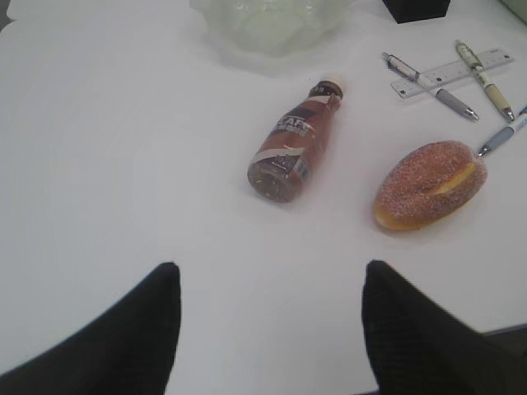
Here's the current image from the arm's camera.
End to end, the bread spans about 4.1 in.
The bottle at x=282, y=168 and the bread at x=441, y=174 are 5.4 in apart.
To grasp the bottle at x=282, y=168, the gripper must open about 2.2 in.
